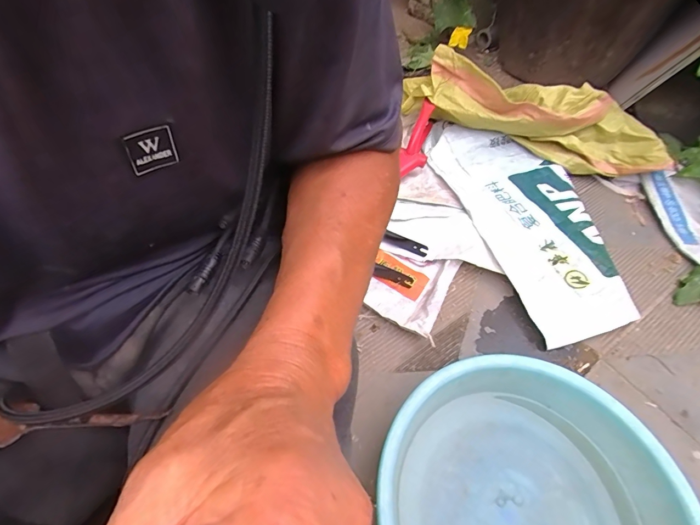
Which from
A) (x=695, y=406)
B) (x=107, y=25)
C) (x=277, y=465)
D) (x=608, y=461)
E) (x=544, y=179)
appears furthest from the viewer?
(x=544, y=179)

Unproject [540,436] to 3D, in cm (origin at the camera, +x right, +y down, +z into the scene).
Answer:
(29.2, 26.6, 58.8)

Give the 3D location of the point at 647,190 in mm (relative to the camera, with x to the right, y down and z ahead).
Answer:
(672, -162, 851)

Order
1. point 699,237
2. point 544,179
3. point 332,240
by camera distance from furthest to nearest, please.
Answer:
point 544,179 → point 699,237 → point 332,240

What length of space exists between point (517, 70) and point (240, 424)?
4.577ft

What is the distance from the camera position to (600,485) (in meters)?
0.537

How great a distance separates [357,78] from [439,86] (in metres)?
0.879

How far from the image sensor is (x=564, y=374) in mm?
559

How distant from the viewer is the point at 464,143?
1.020m

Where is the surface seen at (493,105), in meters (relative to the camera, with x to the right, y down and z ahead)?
(0.348, -0.380, 0.915)

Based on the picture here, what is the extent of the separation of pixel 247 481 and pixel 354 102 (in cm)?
20.9

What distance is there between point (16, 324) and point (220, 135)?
0.545ft

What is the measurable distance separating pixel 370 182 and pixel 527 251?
0.658 meters

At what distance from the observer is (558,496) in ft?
1.788

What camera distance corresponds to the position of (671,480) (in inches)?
18.56

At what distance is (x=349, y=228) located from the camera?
9.23 inches

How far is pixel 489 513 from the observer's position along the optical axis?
1.785ft

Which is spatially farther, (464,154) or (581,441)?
(464,154)

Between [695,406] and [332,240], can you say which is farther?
[695,406]

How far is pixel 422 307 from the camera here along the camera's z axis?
0.750 m

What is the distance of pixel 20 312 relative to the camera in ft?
0.744

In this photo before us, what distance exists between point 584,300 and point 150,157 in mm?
792
